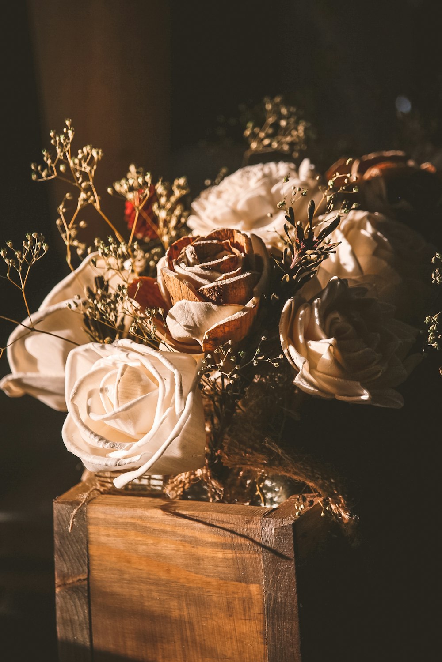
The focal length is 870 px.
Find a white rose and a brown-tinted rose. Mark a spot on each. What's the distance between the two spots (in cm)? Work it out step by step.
White rose: pixel (133, 410), depth ~ 40.3 cm
Brown-tinted rose: pixel (213, 287), depth ~ 40.6 cm
Offset in the image plane ~ 6.8 cm
Depth offset = 40.6 - 40.3 = 0.3 cm
Total distance = sqrt(offset in the image plane**2 + depth offset**2) = sqrt(6.8**2 + 0.3**2) = 6.8 cm
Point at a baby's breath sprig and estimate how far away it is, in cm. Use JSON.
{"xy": [76, 178], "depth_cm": 52.0}
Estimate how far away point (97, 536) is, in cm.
45.9
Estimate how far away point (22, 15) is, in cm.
64.7
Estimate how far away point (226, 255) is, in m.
0.425
